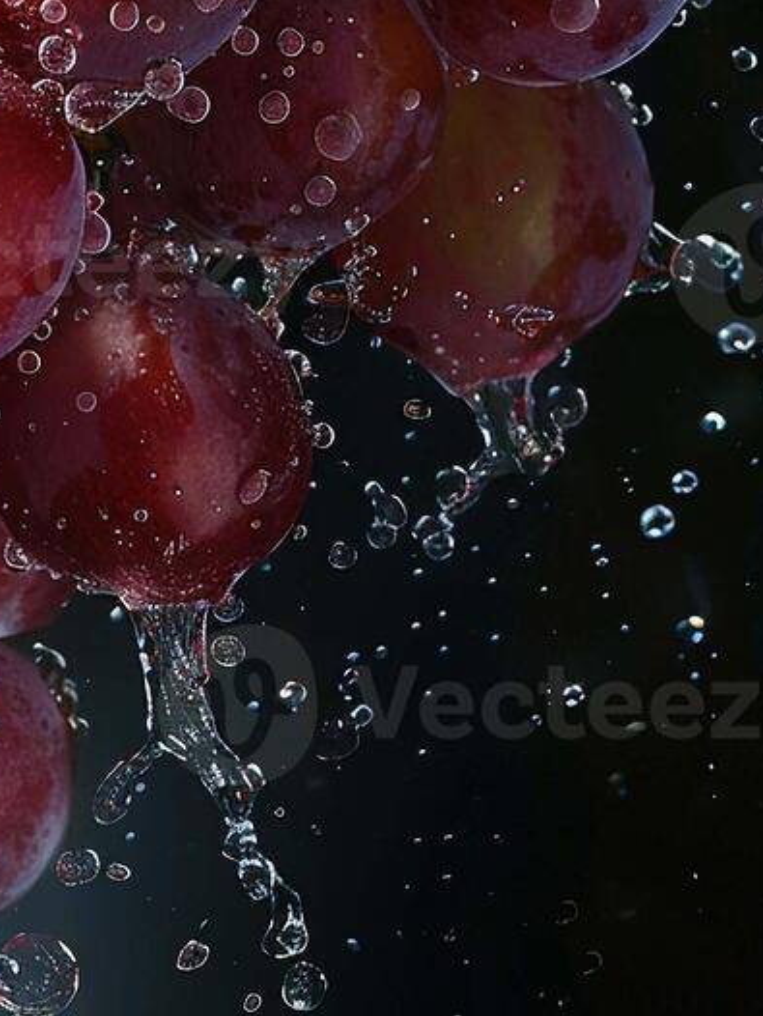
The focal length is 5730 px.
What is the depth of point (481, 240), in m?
0.375
